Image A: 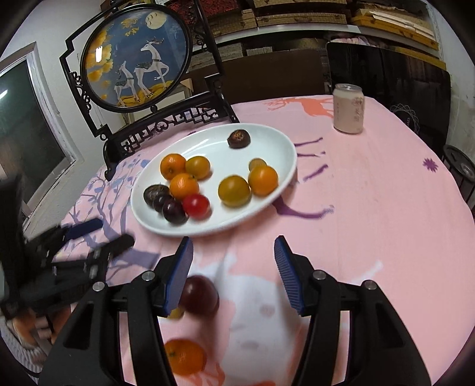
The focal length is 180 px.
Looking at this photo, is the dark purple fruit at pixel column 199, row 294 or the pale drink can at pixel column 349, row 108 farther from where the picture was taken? The pale drink can
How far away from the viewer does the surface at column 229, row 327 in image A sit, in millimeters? Roughly 129 mm
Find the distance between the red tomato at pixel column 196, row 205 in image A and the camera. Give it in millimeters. Roughly 207 mm
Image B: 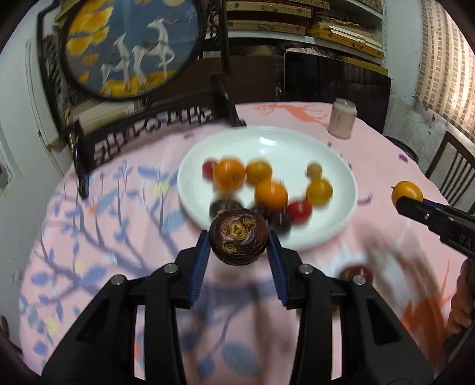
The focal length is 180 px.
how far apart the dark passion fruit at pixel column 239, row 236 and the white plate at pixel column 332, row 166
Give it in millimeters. Roughly 237 mm
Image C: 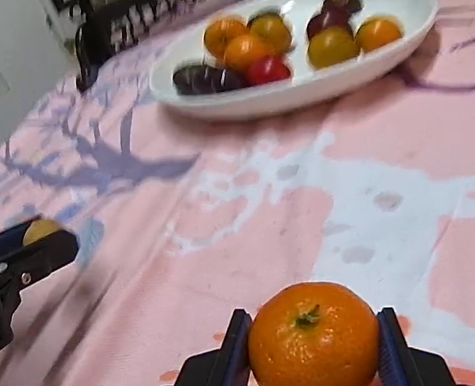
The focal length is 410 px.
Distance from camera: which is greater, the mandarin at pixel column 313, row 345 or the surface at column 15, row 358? The surface at column 15, row 358
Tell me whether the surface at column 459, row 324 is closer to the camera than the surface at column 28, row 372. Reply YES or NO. YES
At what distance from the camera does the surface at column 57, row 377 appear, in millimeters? Roughly 193 mm
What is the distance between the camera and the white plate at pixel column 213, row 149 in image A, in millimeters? Roughly 342 mm
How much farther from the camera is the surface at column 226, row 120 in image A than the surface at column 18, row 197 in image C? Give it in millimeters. 79 mm
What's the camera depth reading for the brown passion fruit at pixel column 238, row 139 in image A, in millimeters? Roughly 313 mm
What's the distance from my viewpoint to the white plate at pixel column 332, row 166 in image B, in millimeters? Roughly 273 mm
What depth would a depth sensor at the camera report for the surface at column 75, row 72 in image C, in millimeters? Roughly 642 mm
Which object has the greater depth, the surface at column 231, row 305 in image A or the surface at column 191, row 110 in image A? The surface at column 191, row 110 in image A
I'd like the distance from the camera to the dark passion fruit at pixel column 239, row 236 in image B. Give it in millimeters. Roughly 109 mm
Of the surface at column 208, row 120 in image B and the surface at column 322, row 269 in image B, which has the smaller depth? The surface at column 322, row 269 in image B
